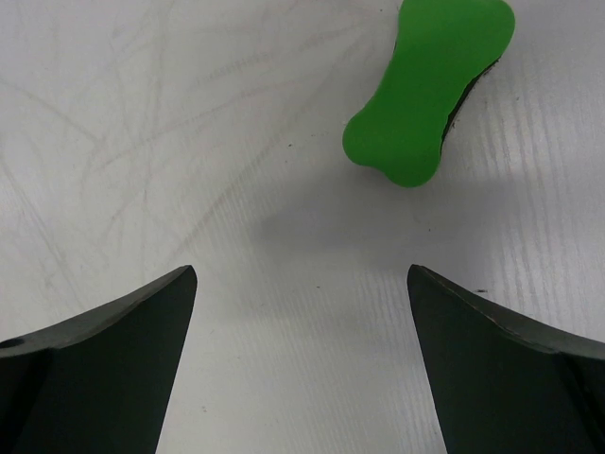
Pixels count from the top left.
Seen from the camera, which is farther off, the green bone-shaped eraser seen at <430, 95> or the surface at <352, 268>? Answer in a sentence.
=> Of the green bone-shaped eraser seen at <430, 95> and the surface at <352, 268>, the one sitting further away is the surface at <352, 268>.
camera to the surface at <534, 341> distance pls
Answer in a sentence.
=> The camera is separated from the surface at <534, 341> by 7.4 centimeters.
Tell which is farther away: the surface at <179, 202> or the surface at <480, 360>. Answer in a sentence.
=> Measured from the camera, the farther of the surface at <179, 202> and the surface at <480, 360> is the surface at <179, 202>.
How far does the camera sit from the surface at <194, 238>? Answer in a sentence.
=> The estimated depth of the surface at <194, 238> from the camera is 21.3 centimeters.
What's the range from the camera to the surface at <477, 353>? Answer in a sentence.
=> From the look of it, the surface at <477, 353> is 9.1 centimeters from the camera.
Estimate how far from the lens the surface at <230, 408> is. Answer in a sentence.
=> The distance between the lens and the surface at <230, 408> is 23.4 centimeters.
What's the 3D distance the green bone-shaped eraser seen at <430, 95> to the surface at <534, 341>? Answer in a sentence.
=> distance from the green bone-shaped eraser seen at <430, 95> to the surface at <534, 341> is roughly 9.8 centimeters
